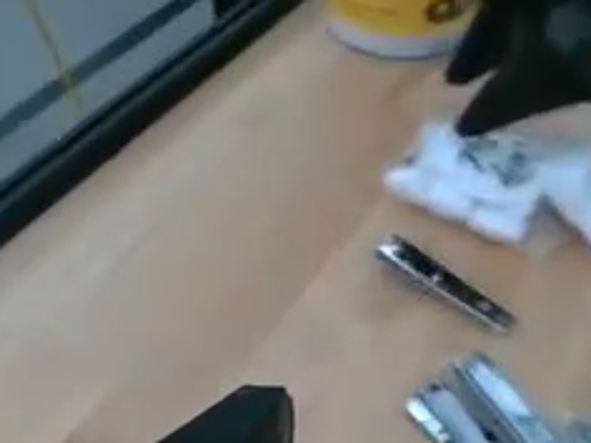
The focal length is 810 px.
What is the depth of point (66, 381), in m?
0.372
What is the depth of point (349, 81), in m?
0.547
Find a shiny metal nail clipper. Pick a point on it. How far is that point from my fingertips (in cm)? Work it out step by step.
Where the fingertips would meet: pixel (459, 399), depth ≈ 11.0 cm
Shiny metal nail clipper: pixel (404, 254), depth ≈ 41.9 cm
Forward = object depth - fingertip depth = 41.9 - 11.0 = 30.9 cm
Right of the fingertips ≈ 0.0 cm
Down from the fingertips ≈ -2.1 cm
Total distance = √(forward² + right² + down²) = √(30.9² + 0.0² + (-2.1)²) = 31.0 cm
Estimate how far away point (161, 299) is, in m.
0.408
